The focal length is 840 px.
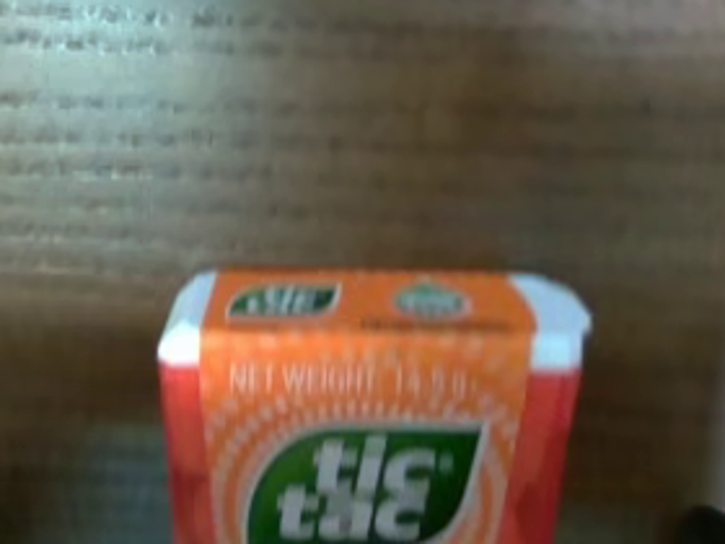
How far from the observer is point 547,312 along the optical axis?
3.22 inches

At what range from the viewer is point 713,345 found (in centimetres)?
9.3

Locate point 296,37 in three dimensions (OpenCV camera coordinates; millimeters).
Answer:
(-6, -22, 79)

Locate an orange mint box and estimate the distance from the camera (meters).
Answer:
(358, 477), 0.079 meters

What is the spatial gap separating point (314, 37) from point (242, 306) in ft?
0.087

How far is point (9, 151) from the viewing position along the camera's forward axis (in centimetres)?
8.2

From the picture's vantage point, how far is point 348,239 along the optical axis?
3.42 inches

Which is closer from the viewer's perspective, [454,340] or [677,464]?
[454,340]

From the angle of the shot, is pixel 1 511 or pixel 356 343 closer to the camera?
pixel 356 343

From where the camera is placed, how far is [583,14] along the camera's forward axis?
0.263 ft

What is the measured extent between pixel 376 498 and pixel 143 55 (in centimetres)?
4.8

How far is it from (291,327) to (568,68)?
3.7 cm

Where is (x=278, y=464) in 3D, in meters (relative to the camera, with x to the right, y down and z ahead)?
(-0.008, 0.018, 0.078)

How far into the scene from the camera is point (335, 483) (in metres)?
0.079

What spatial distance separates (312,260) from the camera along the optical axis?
8.8 centimetres

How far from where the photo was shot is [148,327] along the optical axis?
8.9 centimetres

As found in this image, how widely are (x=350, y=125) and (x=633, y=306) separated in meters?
0.036
